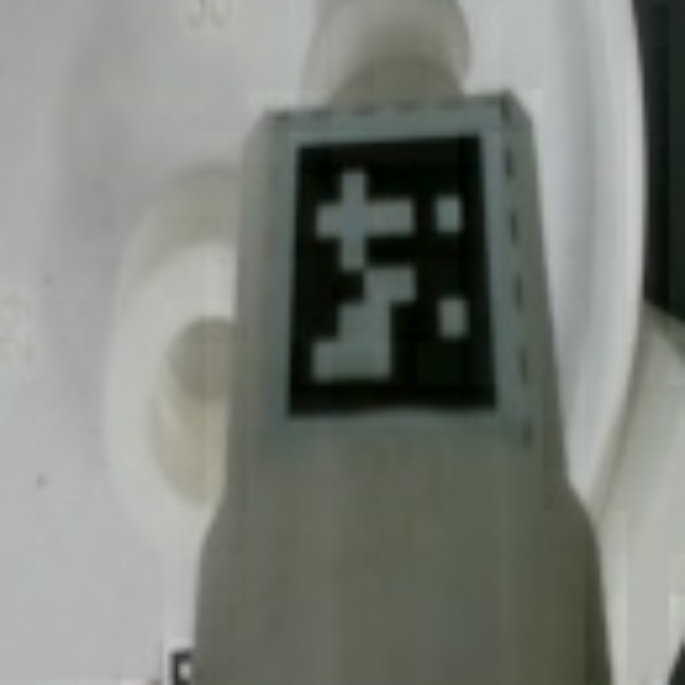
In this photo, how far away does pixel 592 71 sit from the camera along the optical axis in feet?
0.633

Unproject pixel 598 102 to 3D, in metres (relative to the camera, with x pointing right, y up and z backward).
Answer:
(0.060, 0.032, -0.195)

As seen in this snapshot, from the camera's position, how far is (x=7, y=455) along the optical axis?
0.194m

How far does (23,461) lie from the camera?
0.640 feet

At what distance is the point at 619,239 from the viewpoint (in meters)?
0.200

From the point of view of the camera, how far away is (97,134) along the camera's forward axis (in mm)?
181

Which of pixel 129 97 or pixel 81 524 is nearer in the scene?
pixel 129 97

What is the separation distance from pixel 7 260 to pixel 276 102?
0.205 feet

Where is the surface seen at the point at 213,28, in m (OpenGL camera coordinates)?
(-0.028, 0.038, -0.180)

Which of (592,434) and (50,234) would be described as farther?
(592,434)

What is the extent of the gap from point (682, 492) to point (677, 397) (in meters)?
0.013

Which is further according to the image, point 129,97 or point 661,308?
point 661,308

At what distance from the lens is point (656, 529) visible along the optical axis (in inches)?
8.01

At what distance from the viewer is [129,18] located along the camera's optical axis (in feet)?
0.578

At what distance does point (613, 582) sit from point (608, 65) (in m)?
0.073

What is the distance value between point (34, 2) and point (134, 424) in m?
0.058

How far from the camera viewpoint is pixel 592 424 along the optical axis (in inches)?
8.31

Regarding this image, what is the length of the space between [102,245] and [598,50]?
116 millimetres

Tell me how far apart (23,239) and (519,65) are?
114mm

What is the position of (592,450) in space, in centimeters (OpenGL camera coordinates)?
(6.4, -1.5, -21.2)

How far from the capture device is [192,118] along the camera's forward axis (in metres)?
0.184
